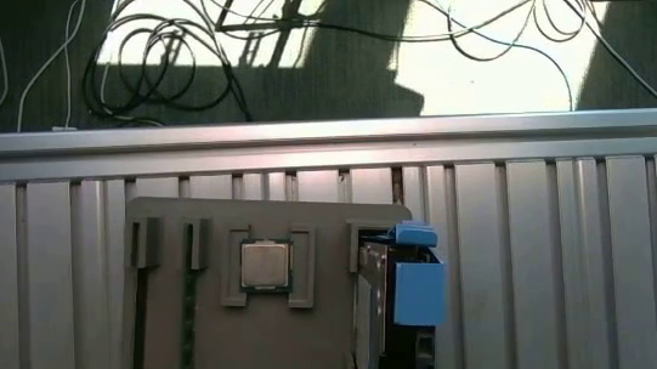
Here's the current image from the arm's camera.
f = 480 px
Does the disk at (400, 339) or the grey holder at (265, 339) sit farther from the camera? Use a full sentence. Of the disk at (400, 339) and the grey holder at (265, 339), the one farther from the camera is the grey holder.
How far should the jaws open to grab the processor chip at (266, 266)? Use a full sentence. The breadth of the processor chip at (266, 266) is about 3.3 cm.
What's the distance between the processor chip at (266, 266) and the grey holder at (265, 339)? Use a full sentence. Measured point to point, the processor chip at (266, 266) and the grey holder at (265, 339) are 5.4 cm apart.
